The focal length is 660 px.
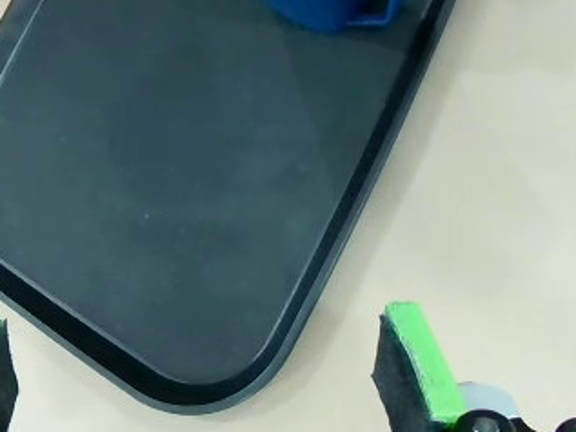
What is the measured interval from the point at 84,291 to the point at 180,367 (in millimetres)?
71

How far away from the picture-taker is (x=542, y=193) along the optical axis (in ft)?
0.972

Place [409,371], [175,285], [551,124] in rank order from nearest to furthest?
[409,371], [551,124], [175,285]

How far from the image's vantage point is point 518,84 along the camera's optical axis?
307mm

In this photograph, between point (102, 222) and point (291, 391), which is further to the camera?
point (102, 222)

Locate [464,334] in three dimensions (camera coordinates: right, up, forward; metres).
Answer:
(0.082, -0.056, 0.296)

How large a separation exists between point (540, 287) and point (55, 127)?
0.282 metres

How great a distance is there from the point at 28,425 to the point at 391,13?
301 millimetres

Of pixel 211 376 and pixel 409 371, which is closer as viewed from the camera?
pixel 409 371

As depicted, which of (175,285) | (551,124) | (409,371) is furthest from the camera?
(175,285)

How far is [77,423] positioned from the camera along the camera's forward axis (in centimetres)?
33.9

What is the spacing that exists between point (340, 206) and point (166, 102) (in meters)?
0.115

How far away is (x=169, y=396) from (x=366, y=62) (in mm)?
194

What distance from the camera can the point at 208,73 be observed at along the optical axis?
1.152 ft

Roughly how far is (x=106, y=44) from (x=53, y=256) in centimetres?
13.1

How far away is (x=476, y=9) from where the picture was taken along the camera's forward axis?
31.9 centimetres

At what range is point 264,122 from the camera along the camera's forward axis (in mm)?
337

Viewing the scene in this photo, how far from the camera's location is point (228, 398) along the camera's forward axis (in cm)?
30.6

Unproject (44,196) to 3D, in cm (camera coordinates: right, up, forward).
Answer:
(-14.2, 1.0, 36.7)

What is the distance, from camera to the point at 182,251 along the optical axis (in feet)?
1.105

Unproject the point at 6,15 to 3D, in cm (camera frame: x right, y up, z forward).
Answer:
(-18.3, 13.1, 38.9)

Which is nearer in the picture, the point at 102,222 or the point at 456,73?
the point at 456,73

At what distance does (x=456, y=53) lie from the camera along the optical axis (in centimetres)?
31.8
